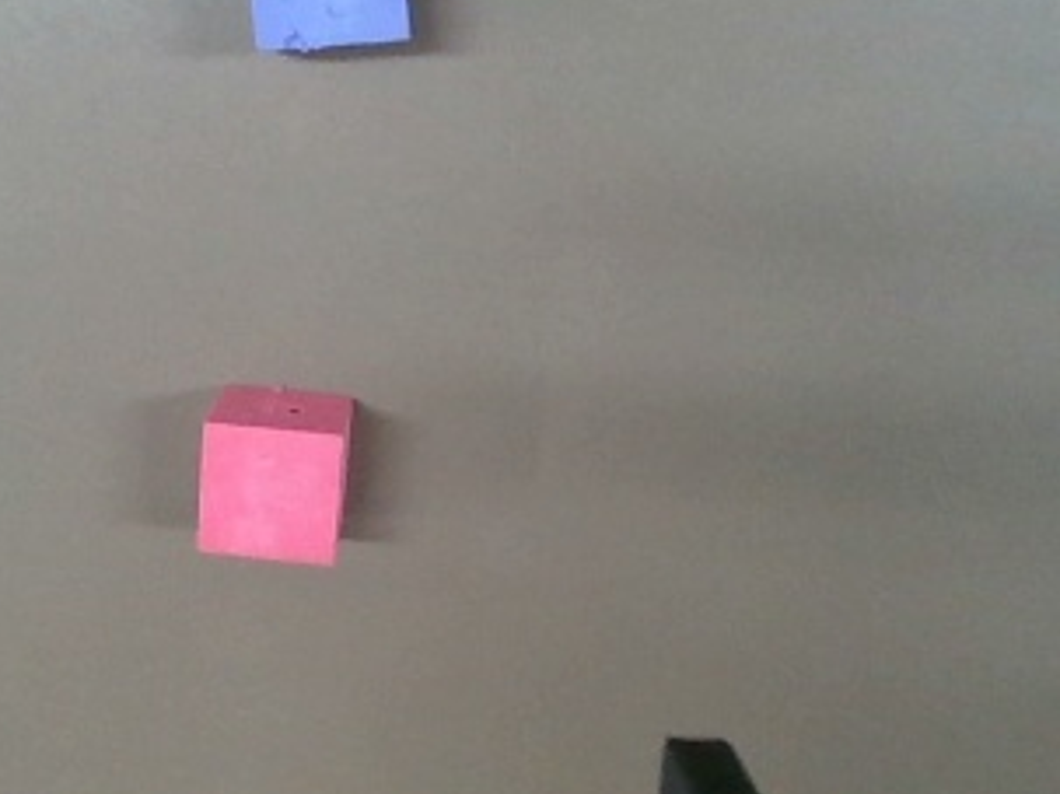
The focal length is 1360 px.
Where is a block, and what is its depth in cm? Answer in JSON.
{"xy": [278, 445], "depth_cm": 57.3}
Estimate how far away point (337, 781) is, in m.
0.666
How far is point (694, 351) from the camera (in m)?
0.613
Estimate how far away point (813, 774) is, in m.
0.650
